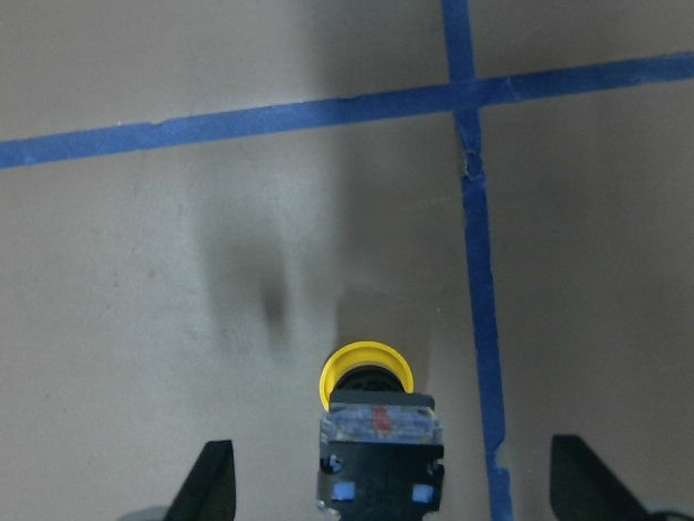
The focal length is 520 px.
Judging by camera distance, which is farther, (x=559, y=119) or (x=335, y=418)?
(x=559, y=119)

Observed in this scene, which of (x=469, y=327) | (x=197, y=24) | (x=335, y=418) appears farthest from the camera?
(x=469, y=327)

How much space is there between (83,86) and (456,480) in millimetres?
222

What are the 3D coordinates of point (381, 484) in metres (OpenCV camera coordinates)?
(0.010, 0.063, 0.145)

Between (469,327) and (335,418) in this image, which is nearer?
(335,418)

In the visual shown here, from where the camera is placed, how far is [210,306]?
212 mm

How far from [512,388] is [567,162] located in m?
0.096

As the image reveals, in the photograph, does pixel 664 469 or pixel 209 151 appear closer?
pixel 209 151

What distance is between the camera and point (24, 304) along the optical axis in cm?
21.0

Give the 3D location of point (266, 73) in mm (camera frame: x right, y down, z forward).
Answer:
(-31, -71, 197)

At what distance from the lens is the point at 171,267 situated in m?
0.209

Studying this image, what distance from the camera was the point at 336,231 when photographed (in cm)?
20.8

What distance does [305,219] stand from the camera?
8.15 inches

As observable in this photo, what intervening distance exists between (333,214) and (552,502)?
0.124 metres

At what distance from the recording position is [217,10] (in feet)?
0.633

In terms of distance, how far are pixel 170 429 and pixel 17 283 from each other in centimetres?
8.6

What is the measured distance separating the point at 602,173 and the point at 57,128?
214mm

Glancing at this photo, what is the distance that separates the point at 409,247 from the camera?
210mm

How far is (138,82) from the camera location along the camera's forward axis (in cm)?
19.7

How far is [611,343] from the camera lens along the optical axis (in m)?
0.219

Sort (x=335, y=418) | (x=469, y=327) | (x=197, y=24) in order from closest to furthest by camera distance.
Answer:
(x=335, y=418) < (x=197, y=24) < (x=469, y=327)

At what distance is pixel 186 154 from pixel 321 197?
0.180 ft

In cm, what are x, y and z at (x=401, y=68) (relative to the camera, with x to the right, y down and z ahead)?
(2.1, -7.3, 19.8)
